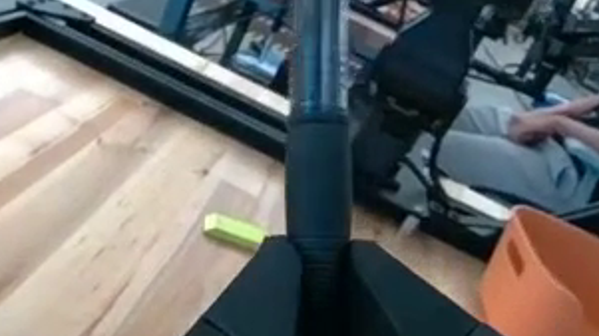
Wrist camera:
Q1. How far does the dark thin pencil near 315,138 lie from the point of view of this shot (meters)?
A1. about 0.10 meters

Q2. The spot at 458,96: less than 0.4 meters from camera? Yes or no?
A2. no

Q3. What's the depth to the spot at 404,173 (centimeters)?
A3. about 65 centimeters

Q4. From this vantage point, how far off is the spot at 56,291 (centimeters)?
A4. about 34 centimeters

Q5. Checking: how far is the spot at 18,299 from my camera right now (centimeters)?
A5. about 32 centimeters

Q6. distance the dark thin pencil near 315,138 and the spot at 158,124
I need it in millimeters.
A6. about 485 millimeters

